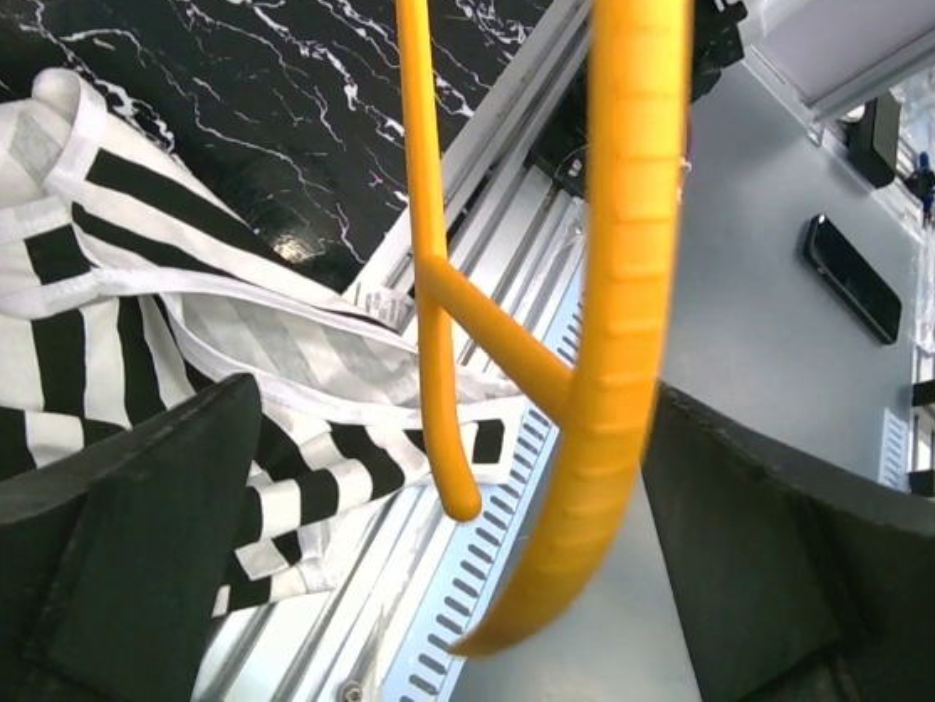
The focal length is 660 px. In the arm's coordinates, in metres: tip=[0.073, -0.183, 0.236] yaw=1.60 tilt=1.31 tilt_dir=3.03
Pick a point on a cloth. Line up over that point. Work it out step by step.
Cloth: at (91, 286)
Where the gripper would land: (232, 498)
Error right in the image ≈ -0.082 m
Error up in the image ≈ 0.069 m
Image right, in the arm's axes = (cos(yaw), sin(yaw)) = (cos(1.60), sin(1.60)) = (-0.029, 1.000)
Image up, in the arm's axes = (-sin(yaw), cos(yaw)) = (-1.000, -0.029)
Move = error right * image right + error up * image up = -0.082 * (-0.029, 1.000) + 0.069 * (-1.000, -0.029) = (-0.067, -0.084) m
New position = tip + move = (0.073, -0.183) + (-0.067, -0.084) = (0.006, -0.267) m
Distance to move = sqrt((-0.067)^2 + (-0.084)^2) = 0.107 m
Lined up before the move (within 0.02 m)? 0.107 >= 0.02, so no
